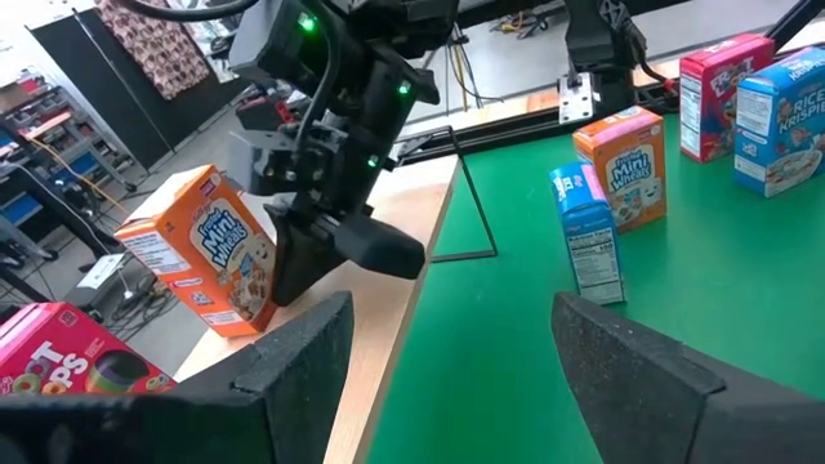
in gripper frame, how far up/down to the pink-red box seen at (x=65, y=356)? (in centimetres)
Shift 8.1 cm down.

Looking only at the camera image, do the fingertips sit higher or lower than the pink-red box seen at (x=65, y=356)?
The fingertips are higher in the camera image.

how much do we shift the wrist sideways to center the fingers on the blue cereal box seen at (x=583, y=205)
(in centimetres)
Maybe 12.4 cm to the right.

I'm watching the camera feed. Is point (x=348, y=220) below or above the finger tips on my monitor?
Point (x=348, y=220) appears above the finger tips in the shot.

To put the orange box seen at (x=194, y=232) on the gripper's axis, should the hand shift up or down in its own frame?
You'd move down.

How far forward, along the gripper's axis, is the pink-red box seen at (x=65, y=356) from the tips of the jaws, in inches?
3.5 in more.

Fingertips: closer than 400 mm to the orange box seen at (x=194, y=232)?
yes

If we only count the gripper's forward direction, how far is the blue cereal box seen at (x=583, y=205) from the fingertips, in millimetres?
That'd be 228 mm.

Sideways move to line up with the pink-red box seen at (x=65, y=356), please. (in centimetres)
About 19.9 cm to the left.

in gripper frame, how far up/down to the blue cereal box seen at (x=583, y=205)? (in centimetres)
Move 3.6 cm down.

